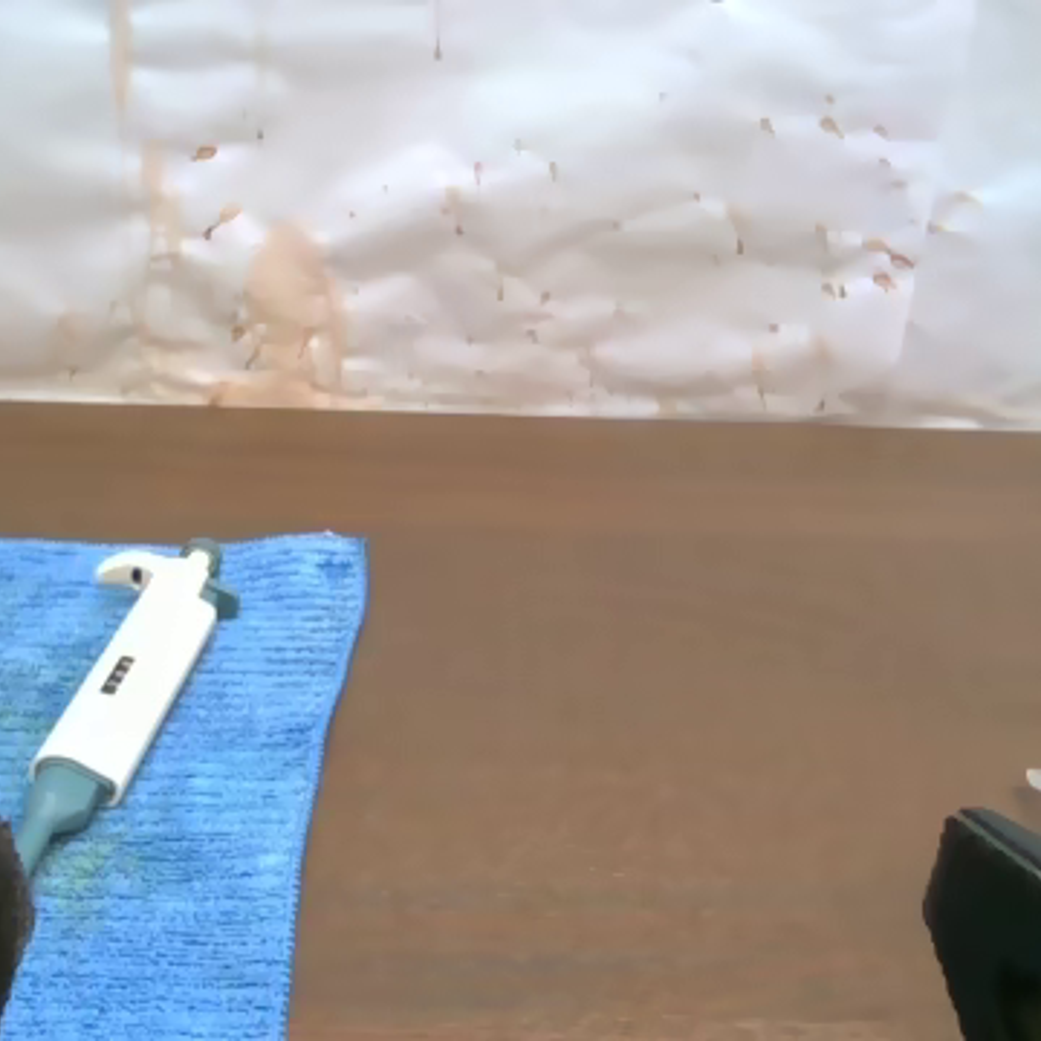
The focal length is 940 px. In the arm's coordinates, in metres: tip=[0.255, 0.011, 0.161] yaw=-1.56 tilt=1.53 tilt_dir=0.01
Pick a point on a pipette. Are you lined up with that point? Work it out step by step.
Pipette: at (122, 695)
Going straight down, the gripper lands: below the image
Error right in the image: about -0.128 m
Error up in the image: about 0.190 m
Image right, in the arm's axes = (cos(yaw), sin(yaw)) = (cos(-1.56), sin(-1.56)) = (0.011, -1.000)
Image up, in the arm's axes = (-sin(yaw), cos(yaw)) = (1.000, 0.011)
Move = error right * image right + error up * image up = -0.128 * (0.011, -1.000) + 0.190 * (1.000, 0.011) = (0.189, 0.130) m
New position = tip + move = (0.255, 0.011) + (0.189, 0.130) = (0.444, 0.141) m
Distance to move = sqrt(0.189^2 + 0.130^2) = 0.229 m
Lined up (within 0.02 m)? 0.229 >= 0.02, so no
